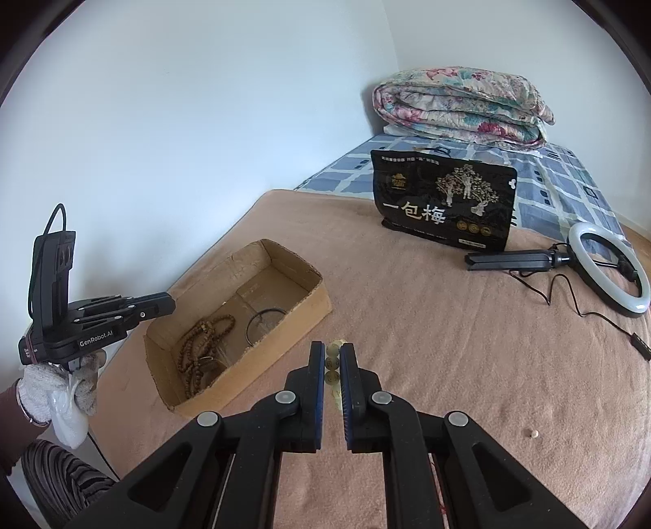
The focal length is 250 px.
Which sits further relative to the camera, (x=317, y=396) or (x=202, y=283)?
(x=202, y=283)

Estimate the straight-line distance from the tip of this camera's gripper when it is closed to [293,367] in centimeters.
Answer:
18.9

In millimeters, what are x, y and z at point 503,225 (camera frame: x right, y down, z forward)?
(255, -83, 292)

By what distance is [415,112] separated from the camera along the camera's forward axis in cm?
78.0

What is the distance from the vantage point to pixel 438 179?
1.074 ft

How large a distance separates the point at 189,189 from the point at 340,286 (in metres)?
0.400

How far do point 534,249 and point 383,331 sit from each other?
31.8 centimetres

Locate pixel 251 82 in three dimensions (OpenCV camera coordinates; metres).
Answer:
(-0.196, -0.515, 0.468)

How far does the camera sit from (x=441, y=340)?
10.91 inches

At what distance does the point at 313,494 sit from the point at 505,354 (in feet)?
0.880

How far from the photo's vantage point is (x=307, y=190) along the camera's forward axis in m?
0.671

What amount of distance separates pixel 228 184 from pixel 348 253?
0.357 m

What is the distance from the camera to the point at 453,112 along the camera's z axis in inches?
28.03

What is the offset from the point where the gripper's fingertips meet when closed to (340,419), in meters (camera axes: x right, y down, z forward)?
(0.013, 0.110, 0.111)

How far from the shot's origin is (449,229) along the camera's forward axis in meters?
0.360

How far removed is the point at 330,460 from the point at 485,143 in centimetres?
107.9

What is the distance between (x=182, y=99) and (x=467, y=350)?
67.9 cm

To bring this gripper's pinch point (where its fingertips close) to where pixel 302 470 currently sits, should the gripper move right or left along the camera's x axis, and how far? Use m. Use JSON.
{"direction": "left", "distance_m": 0.027}

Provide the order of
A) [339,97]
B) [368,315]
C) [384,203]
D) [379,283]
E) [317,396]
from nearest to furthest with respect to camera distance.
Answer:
[317,396], [368,315], [379,283], [384,203], [339,97]

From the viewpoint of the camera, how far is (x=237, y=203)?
584 mm

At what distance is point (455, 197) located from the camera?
0.326m

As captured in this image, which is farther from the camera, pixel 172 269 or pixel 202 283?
pixel 172 269

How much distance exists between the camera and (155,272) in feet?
1.500

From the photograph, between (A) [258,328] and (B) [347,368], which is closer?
(B) [347,368]

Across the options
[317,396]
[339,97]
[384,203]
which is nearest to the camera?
[317,396]

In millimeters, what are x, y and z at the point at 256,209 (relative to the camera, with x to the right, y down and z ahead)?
(-182, -188, 603)

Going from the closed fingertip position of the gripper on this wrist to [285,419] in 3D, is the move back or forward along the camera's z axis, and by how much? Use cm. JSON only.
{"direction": "back", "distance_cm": 6.2}
